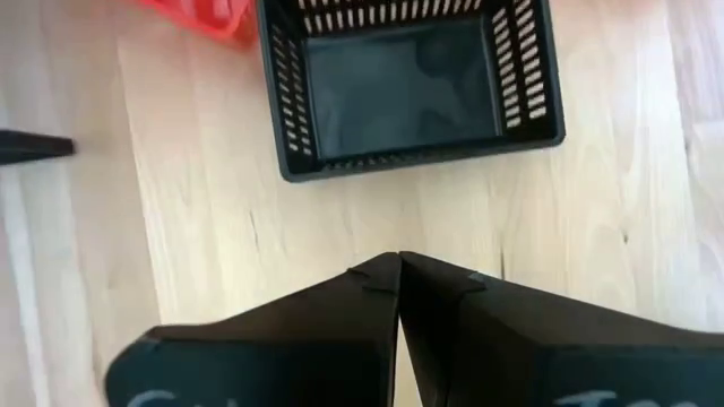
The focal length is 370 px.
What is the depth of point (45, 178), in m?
0.251
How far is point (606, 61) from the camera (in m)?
0.250
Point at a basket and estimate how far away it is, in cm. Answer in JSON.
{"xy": [410, 84], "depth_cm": 24.5}
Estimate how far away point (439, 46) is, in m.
0.245
